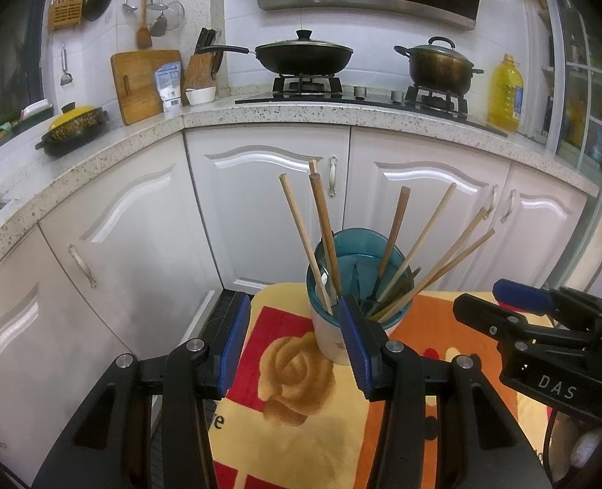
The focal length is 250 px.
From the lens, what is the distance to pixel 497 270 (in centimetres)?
63.9

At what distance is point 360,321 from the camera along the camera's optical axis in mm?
91

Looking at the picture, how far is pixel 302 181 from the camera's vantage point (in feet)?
2.008

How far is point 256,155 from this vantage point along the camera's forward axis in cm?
59.0

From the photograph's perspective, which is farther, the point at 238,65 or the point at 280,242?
the point at 238,65

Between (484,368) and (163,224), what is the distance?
0.761 m

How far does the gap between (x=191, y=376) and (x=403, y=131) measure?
0.569 metres

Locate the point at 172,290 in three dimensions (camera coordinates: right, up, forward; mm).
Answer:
(-378, -136, 645)

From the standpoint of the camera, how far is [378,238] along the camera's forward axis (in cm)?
28.6

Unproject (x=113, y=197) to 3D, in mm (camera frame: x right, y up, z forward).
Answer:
(-386, 97, 388)

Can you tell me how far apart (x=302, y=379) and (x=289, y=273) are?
1.833 feet

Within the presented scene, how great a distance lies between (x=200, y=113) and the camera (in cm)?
51.4

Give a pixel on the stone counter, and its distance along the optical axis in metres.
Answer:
(297, 111), 0.481 metres

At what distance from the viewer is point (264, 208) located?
2.265 feet

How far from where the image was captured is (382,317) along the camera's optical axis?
0.804ft

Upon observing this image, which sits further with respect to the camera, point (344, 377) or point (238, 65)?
point (238, 65)

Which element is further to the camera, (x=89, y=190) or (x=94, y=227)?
(x=94, y=227)

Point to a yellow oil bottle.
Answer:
(504,91)

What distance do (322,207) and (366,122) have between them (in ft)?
1.222
